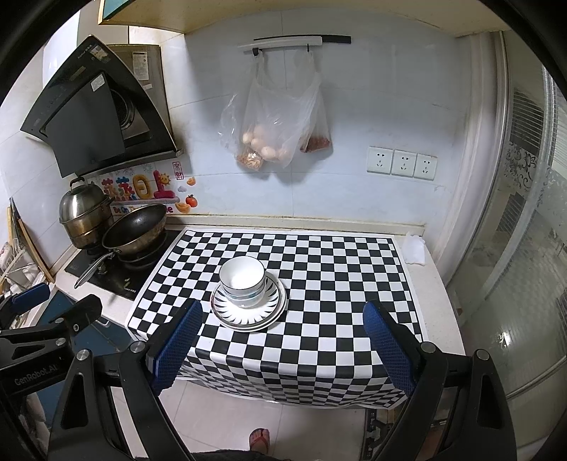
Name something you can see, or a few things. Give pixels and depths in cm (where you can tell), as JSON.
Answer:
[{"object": "steel steamer pot", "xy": [85, 216]}, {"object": "checkered cloth", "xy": [337, 284], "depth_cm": 61.1}, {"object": "black pan", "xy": [135, 231], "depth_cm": 78.0}]

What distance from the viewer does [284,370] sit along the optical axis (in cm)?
42.3

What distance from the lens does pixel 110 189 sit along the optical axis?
88.0 cm

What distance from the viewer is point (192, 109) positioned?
0.608 meters

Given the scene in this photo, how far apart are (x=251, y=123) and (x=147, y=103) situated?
1.117ft

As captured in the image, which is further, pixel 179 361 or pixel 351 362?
pixel 351 362

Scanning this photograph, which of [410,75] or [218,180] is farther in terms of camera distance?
[218,180]

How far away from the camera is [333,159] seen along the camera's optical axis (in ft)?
2.173

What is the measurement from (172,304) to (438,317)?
0.778 m

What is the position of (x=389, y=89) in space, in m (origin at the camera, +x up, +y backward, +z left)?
(0.450, -0.478, -0.319)

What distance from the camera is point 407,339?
0.078m

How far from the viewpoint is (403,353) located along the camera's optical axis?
7.1 cm

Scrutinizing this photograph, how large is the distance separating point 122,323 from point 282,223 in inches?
26.74

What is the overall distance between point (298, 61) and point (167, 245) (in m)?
0.799

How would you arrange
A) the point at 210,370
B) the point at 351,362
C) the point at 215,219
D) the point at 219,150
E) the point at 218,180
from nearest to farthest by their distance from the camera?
the point at 351,362 < the point at 210,370 < the point at 219,150 < the point at 218,180 < the point at 215,219

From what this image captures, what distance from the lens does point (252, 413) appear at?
87.1 centimetres

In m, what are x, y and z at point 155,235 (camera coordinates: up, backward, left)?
(0.015, -0.671, 0.443)

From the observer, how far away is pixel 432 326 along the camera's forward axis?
0.455 m
